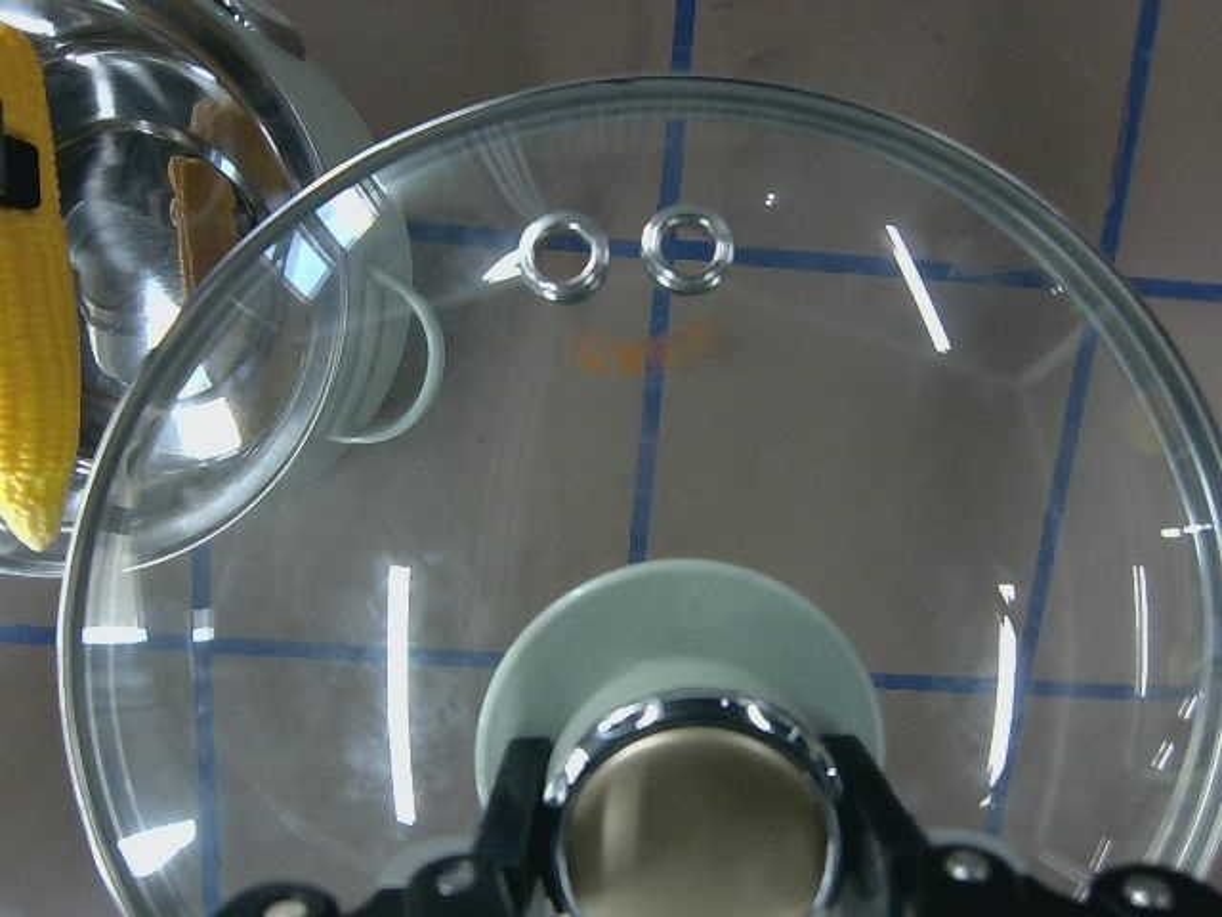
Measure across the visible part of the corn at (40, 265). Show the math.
True size ~ 18.0 cm
Edge pixels: (40, 67), (40, 549)
Size in pixels = 549 - 67 = 482 px
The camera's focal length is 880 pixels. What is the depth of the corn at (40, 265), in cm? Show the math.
Distance = focal length * true size / size in pixels = 880 * 18.0 / 482 = 32.9 cm
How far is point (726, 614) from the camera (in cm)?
14.9
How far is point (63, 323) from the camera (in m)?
0.31
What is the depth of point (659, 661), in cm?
14.6
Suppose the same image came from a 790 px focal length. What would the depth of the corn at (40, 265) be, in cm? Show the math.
Distance = focal length * true size / size in pixels = 790 * 18.0 / 482 = 29.5 cm
